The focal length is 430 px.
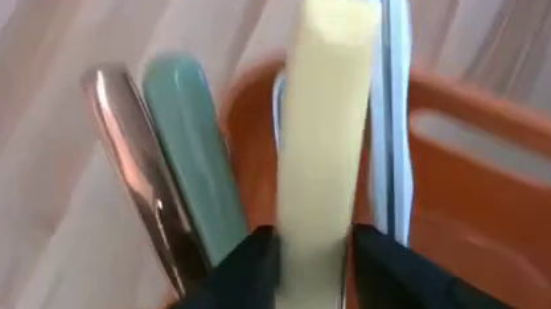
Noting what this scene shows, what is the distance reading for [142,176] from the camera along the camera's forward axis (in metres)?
0.120

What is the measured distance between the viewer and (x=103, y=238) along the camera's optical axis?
18.7cm

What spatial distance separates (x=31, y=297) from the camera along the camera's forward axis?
0.598 ft

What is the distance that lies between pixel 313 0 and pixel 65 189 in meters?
0.156

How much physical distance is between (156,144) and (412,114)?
7.5 cm

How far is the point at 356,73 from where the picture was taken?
0.087m

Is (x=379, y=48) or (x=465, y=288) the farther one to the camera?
(x=379, y=48)

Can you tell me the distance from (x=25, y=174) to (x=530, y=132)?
203 mm

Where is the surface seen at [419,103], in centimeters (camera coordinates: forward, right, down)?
(11.8, 4.0, -1.4)

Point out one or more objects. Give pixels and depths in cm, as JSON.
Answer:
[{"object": "orange tray", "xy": [547, 225], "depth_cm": 13.9}, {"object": "yellow-handled knife", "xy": [321, 137], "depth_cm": 9.1}]

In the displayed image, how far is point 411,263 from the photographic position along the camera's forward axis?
0.081 metres

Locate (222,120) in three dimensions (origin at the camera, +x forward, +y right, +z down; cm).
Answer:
(12.7, -1.5, -1.0)

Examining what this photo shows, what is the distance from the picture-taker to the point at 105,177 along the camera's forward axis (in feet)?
0.641

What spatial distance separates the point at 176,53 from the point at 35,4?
85 mm

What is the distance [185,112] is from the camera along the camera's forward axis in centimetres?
12.4

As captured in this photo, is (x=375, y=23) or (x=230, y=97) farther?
(x=230, y=97)

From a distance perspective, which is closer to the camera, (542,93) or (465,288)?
(465,288)

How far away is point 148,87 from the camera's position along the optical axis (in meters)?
0.126
